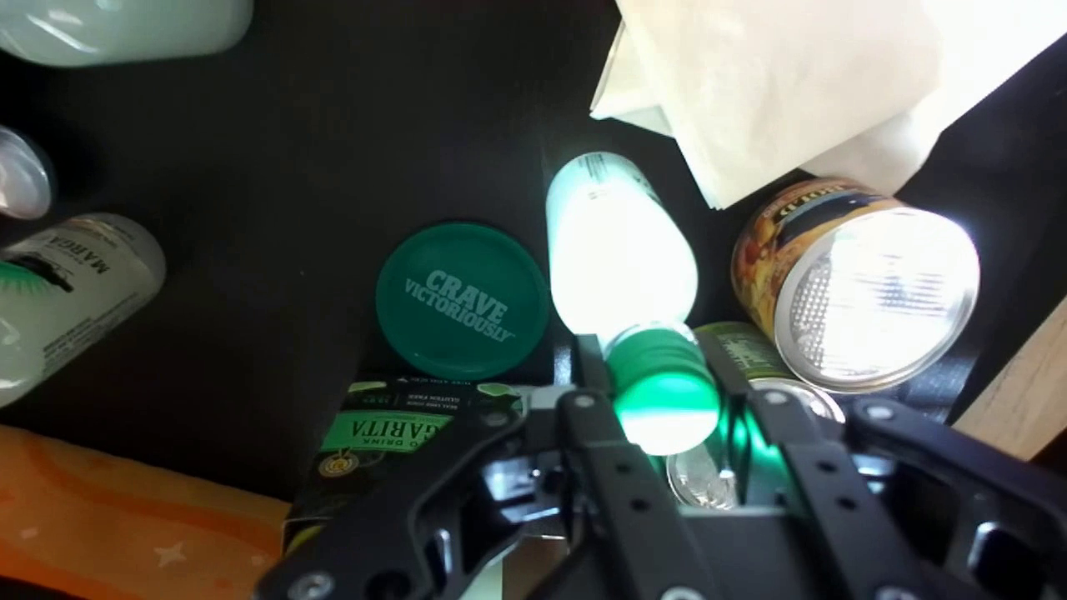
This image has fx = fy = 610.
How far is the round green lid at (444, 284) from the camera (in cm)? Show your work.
Real span ≈ 8.7 cm
Endpoints: (403, 242), (521, 361)
Apparent span = √((521 − 403)² + (361 − 242)²) = 168 px
Distance from the camera = focal length × real span ÷ apparent span = 610 × 8.7 ÷ 168 = 31.6 cm
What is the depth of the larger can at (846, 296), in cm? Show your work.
Real span ≈ 8.5 cm
Endpoints: (812, 383), (886, 197)
Apparent span = √((886 − 812)² + (383 − 197)²) = 200 px
Distance from the camera = focal length × real span ÷ apparent span = 610 × 8.5 ÷ 200 = 25.9 cm
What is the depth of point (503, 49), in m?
0.268
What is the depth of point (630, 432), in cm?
13.8
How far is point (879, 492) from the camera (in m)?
0.117
